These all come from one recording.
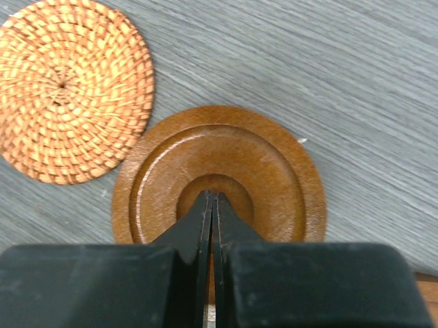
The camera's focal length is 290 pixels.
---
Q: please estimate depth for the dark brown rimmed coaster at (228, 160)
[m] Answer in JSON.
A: {"estimate_m": 0.150}
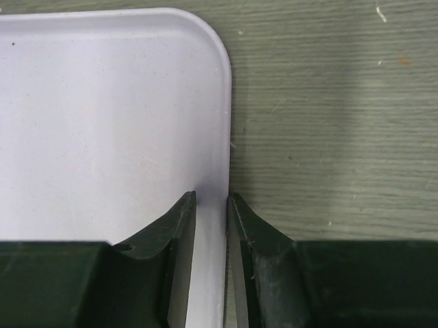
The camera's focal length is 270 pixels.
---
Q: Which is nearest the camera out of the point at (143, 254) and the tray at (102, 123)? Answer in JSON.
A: {"estimate": "point at (143, 254)"}
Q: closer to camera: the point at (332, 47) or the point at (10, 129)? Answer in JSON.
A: {"estimate": "point at (332, 47)"}
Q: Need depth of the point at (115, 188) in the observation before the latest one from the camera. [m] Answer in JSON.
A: {"estimate_m": 0.155}
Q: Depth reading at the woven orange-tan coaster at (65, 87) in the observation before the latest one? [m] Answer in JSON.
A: {"estimate_m": 0.160}
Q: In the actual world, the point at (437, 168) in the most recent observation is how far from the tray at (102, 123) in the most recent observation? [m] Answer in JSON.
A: {"estimate_m": 0.178}
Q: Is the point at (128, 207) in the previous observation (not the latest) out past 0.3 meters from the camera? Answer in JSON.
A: {"estimate": false}
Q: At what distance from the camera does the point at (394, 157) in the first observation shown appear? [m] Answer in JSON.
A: {"estimate_m": 0.147}
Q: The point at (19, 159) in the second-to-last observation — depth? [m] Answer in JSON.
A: {"estimate_m": 0.162}
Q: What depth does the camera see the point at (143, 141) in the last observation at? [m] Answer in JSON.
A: {"estimate_m": 0.153}
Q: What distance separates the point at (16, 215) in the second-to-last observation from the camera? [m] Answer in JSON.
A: {"estimate_m": 0.168}
